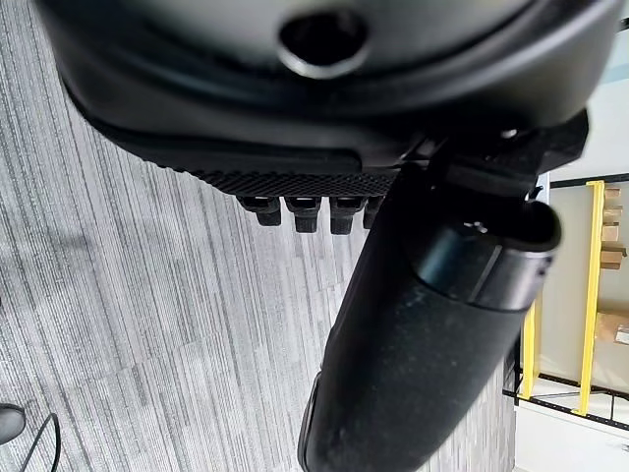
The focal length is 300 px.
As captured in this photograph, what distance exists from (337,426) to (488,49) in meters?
0.096

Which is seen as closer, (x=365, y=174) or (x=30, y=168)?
(x=365, y=174)

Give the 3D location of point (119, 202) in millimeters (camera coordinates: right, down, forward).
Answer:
(-392, -85, 556)

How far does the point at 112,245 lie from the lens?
55.5 centimetres

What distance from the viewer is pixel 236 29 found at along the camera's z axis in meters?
0.044

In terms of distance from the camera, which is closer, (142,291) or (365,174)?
(365,174)

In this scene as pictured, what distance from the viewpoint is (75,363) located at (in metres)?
0.531

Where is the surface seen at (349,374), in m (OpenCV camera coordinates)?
(0.005, 0.035, 0.082)

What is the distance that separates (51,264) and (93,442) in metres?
0.340

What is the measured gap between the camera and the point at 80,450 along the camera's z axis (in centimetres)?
54.0

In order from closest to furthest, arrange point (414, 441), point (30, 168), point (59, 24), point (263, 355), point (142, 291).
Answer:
point (59, 24) < point (414, 441) < point (30, 168) < point (142, 291) < point (263, 355)

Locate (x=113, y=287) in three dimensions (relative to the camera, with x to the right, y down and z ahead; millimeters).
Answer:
(-406, 74, 561)

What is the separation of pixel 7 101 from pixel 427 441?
2.274 feet

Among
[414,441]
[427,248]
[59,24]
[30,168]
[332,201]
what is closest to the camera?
[59,24]

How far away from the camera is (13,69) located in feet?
1.466

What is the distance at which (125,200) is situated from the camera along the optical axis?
22.09 inches

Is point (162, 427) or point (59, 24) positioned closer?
point (59, 24)

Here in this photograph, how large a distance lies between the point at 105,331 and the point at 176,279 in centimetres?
15.0

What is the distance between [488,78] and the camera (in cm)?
4.8

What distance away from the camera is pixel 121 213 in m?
0.559

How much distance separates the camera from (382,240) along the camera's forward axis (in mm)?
72

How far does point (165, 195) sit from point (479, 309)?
666 millimetres

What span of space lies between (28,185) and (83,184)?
70 millimetres
